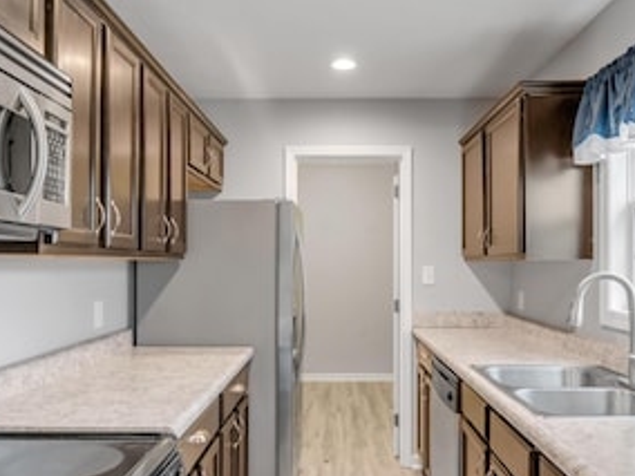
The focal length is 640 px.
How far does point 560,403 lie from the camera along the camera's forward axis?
2190 millimetres

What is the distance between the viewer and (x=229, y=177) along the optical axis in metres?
4.29

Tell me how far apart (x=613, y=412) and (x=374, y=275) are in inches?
190

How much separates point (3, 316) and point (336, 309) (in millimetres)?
5040

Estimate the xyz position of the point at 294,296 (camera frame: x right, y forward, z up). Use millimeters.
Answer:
(-116, 3203, -297)

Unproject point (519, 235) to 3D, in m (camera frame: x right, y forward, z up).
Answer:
(0.94, 2.94, 0.01)

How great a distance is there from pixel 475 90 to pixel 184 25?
76.7 inches

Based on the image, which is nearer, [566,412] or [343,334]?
[566,412]

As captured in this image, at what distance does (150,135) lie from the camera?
2564 millimetres

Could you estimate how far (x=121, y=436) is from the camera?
1575 millimetres

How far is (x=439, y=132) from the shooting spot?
4.29m

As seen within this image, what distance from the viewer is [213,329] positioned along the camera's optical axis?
10.3 ft

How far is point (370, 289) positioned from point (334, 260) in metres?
0.50

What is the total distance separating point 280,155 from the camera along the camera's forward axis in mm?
4294

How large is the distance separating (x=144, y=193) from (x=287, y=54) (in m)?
1.36

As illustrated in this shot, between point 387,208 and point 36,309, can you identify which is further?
point 387,208

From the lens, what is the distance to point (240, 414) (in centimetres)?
283

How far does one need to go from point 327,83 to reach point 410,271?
132 cm

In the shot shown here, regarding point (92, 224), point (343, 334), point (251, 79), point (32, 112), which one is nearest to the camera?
point (32, 112)

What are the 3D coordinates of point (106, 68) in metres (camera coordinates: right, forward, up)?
(-0.67, 2.08, 0.54)

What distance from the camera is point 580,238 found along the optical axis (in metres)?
2.95

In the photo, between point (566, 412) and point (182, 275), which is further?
point (182, 275)

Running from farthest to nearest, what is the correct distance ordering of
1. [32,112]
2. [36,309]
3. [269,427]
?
1. [269,427]
2. [36,309]
3. [32,112]
